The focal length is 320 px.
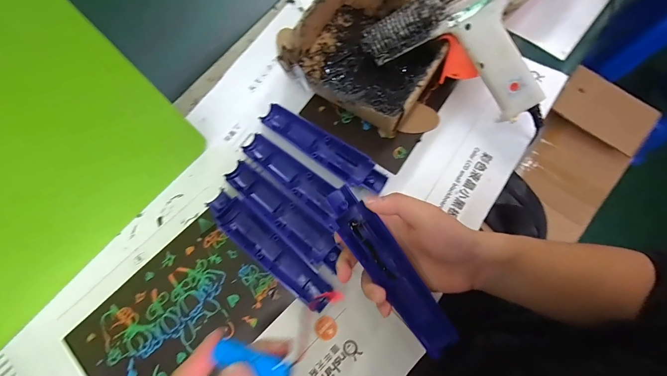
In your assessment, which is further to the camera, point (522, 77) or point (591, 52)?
point (591, 52)

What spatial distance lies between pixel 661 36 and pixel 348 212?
42.96 inches

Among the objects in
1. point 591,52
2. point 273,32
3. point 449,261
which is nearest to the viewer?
point 449,261

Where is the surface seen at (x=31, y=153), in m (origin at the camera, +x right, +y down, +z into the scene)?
(-0.458, -0.052, 0.480)

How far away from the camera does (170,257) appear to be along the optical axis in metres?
0.356

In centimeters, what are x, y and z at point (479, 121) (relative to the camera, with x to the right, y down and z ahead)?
(17.8, -8.1, 38.6)

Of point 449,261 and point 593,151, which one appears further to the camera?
point 593,151

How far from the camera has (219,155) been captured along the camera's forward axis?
0.388m

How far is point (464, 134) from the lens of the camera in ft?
1.258

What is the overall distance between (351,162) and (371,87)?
0.107 metres

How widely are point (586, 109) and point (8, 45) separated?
3.935 ft

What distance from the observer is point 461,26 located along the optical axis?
1.115 ft

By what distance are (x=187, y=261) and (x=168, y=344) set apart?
8.5cm

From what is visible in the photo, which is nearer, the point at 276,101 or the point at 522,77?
the point at 522,77

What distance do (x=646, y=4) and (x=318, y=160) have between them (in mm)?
1025

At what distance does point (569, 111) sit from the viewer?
84.3 cm

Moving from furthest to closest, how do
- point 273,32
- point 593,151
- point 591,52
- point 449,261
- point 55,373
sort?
1. point 591,52
2. point 593,151
3. point 273,32
4. point 55,373
5. point 449,261

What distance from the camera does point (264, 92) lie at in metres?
0.409

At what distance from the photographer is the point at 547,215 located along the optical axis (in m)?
0.755

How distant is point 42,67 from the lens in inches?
19.90

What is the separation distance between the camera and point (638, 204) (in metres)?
1.059

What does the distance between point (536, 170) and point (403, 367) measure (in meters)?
0.702

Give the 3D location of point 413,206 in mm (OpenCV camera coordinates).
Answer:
(66, 15, 260)
